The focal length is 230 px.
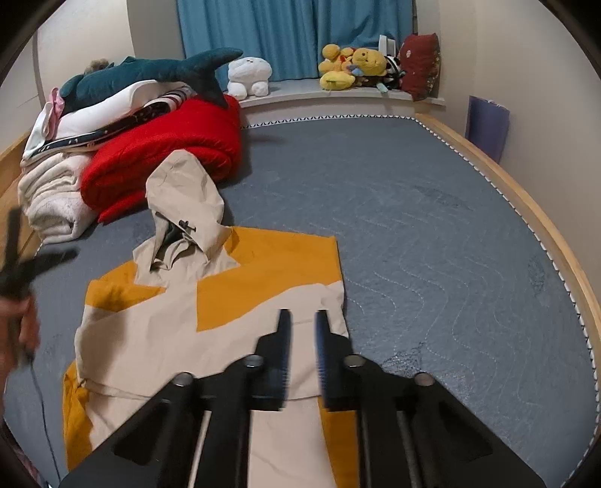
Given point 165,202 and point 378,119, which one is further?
point 378,119

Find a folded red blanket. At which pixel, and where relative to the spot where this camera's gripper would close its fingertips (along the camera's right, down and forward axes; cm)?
(169, 150), offset (-33.0, -29.3, 33.8)

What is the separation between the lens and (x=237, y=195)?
0.570 metres

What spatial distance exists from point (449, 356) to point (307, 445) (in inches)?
8.99

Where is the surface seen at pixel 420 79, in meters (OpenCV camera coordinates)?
(0.550, -0.808, 0.733)

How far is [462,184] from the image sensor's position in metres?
0.524

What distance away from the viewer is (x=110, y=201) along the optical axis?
54.3 centimetres

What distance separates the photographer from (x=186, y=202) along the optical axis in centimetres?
41.4

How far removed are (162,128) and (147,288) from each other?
1.374 ft

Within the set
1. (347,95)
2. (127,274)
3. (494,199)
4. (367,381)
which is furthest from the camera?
(347,95)

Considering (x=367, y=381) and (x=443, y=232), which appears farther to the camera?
(x=443, y=232)

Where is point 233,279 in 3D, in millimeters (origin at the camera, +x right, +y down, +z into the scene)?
(-106, 42, 351)

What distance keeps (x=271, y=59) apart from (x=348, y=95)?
0.788 meters

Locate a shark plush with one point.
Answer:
(150,71)

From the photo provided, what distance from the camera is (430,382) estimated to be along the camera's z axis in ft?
0.204

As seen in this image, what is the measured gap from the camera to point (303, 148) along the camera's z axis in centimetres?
71.7

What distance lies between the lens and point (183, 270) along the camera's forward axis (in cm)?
39.7

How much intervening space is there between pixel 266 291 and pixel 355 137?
2.242 feet

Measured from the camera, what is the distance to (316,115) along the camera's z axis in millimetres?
914

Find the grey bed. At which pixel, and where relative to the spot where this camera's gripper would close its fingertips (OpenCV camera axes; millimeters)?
(413,233), offset (223, -76, 293)
